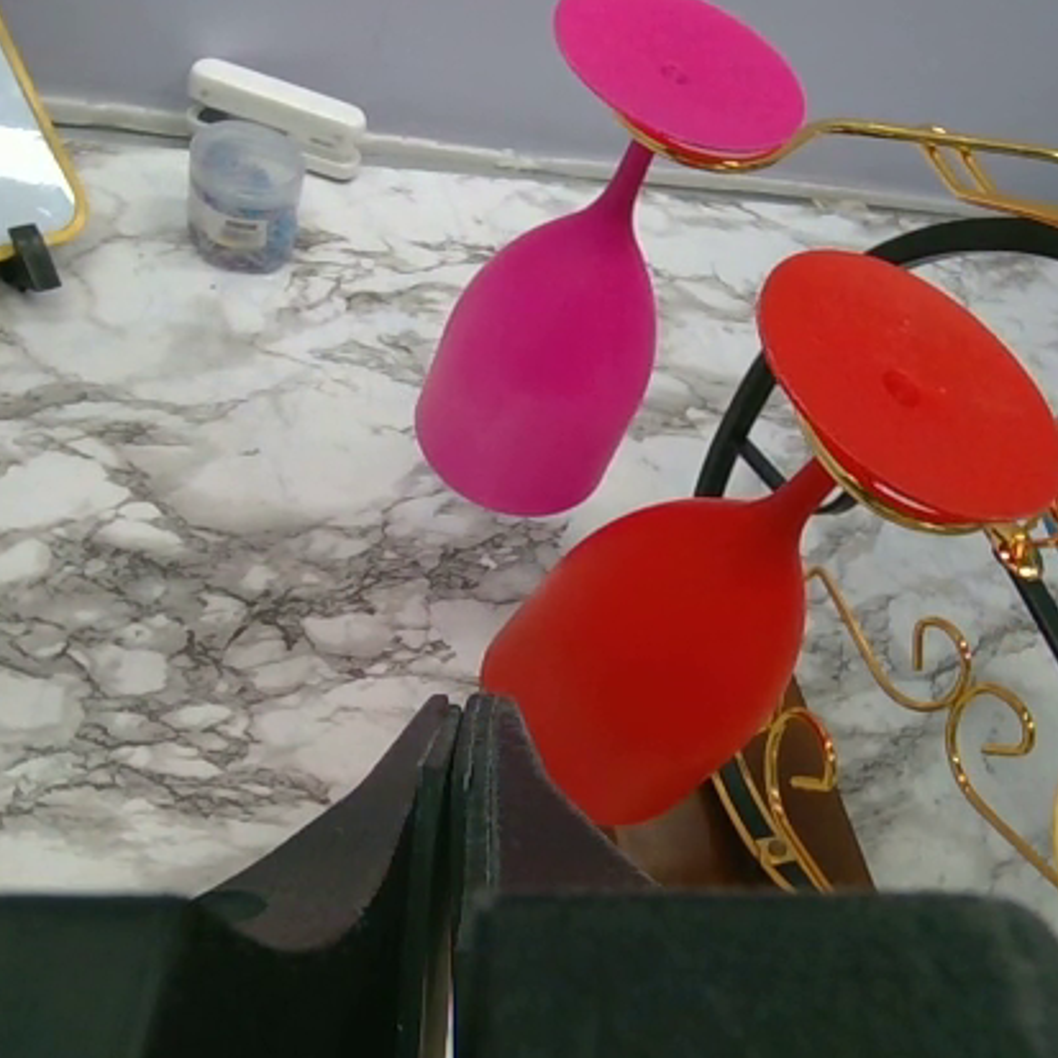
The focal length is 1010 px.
Set the gripper width for the small jar seen at (244, 162): how wide is it?
a: 19 centimeters
b: 6 centimeters
c: 8 centimeters
d: 13 centimeters
b
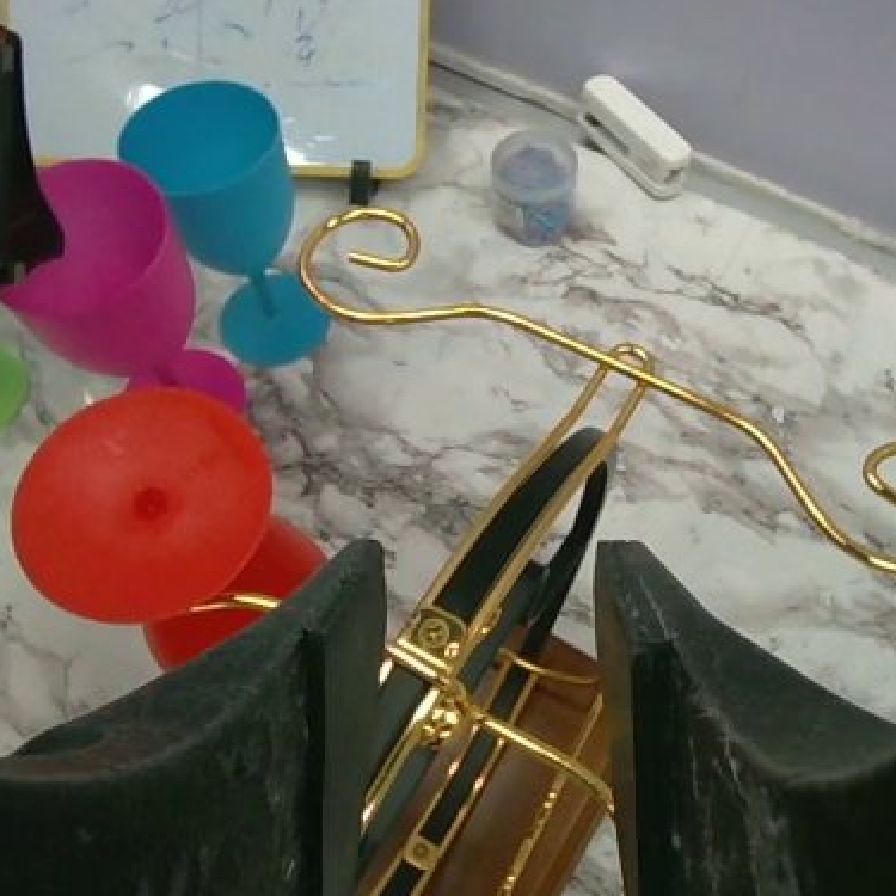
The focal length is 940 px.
Set the gripper width for the eraser seen at (617, 120): how wide is it?
a: 7 centimeters
b: 4 centimeters
c: 2 centimeters
d: 3 centimeters
b
